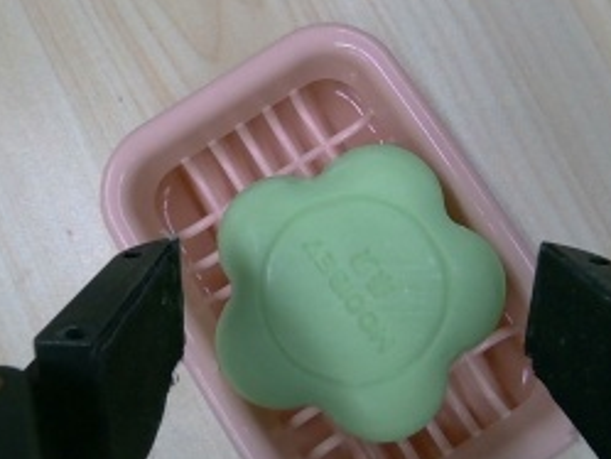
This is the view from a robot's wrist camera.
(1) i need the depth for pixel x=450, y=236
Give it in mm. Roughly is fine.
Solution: I'd say 115 mm.
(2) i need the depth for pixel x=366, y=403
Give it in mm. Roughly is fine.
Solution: I'd say 110 mm.
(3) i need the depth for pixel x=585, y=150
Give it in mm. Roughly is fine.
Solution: I'd say 164 mm.
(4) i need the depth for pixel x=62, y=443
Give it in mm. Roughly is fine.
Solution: I'd say 66 mm.
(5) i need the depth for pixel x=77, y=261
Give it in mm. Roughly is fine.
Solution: I'd say 167 mm.
